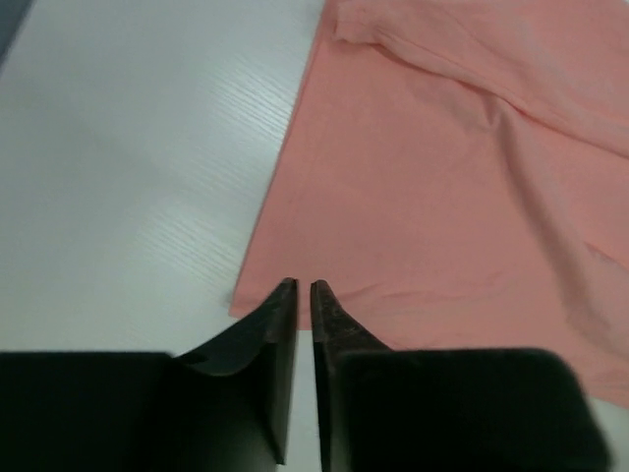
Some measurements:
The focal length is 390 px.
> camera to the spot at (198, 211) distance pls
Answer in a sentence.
The z-distance from the camera to the spot at (198, 211) is 29.5 cm.
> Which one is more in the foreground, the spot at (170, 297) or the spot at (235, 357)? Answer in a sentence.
Comparing the spot at (170, 297) and the spot at (235, 357), the smaller distance from the camera belongs to the spot at (235, 357).
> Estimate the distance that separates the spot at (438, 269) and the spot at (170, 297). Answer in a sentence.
The distance from the spot at (438, 269) to the spot at (170, 297) is 21.9 cm.
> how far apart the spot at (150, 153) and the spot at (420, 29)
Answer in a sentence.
Between the spot at (150, 153) and the spot at (420, 29), the distance is 21.8 cm.
